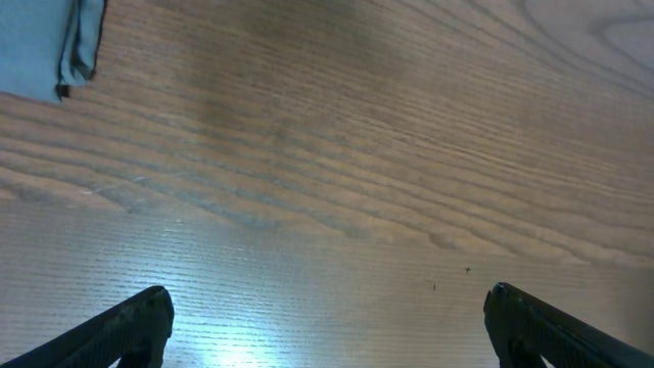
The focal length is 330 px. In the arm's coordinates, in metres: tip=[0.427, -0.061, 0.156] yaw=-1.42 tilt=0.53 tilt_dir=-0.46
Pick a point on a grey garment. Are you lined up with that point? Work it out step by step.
Grey garment: at (48, 27)
Where the gripper would land: (258, 221)
Offset right in the picture ≈ -0.125 m
Offset up in the picture ≈ 0.123 m
Picture right, in the arm's axes = (cos(yaw), sin(yaw)) = (cos(-1.42), sin(-1.42)) = (0.150, -0.989)
Picture up, in the arm's axes = (-sin(yaw), cos(yaw)) = (0.989, 0.150)
Move = offset right · picture right + offset up · picture up = -0.125 · (0.150, -0.989) + 0.123 · (0.989, 0.150) = (0.103, 0.142) m
Goal = tip + move = (0.427, -0.061) + (0.103, 0.142) = (0.530, 0.081) m
Length of the move = √(0.103² + 0.142²) = 0.175 m
Lined up (within 0.02 m)? 0.175 ≥ 0.02, so no
